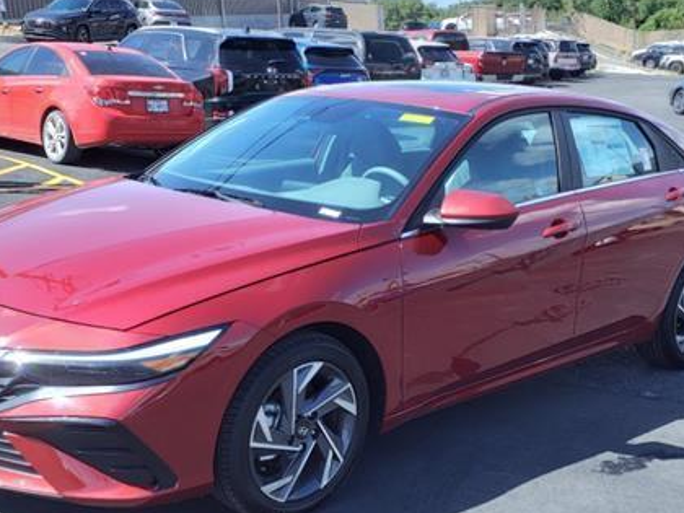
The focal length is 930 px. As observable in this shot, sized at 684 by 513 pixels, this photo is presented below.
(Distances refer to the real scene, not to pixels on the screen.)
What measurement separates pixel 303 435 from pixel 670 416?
2184mm

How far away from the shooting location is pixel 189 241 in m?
3.44

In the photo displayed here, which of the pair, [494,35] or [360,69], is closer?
[360,69]

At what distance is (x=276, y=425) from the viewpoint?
337 centimetres

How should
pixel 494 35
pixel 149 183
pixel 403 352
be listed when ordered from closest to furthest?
1. pixel 403 352
2. pixel 149 183
3. pixel 494 35

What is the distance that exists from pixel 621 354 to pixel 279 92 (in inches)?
317

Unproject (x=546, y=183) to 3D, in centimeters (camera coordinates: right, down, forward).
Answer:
(97, -35, 445)

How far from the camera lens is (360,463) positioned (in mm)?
4036

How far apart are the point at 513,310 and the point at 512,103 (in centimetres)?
99

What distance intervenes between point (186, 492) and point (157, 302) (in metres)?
0.66

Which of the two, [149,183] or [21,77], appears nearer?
[149,183]

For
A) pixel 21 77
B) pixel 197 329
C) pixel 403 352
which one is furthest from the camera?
pixel 21 77

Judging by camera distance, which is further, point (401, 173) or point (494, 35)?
point (494, 35)

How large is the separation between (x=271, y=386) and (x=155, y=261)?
60 cm

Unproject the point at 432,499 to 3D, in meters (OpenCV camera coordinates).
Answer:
(0.37, 0.98, 3.73)

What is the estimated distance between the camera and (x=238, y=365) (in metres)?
3.13

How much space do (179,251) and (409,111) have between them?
148cm

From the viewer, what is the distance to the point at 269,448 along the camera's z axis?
132 inches

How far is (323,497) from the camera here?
357 cm

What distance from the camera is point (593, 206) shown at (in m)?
4.57

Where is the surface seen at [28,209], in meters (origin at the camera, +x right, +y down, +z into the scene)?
(-1.38, -0.21, 4.07)

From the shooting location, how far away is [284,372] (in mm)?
3295

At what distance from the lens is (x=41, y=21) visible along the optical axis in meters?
29.1
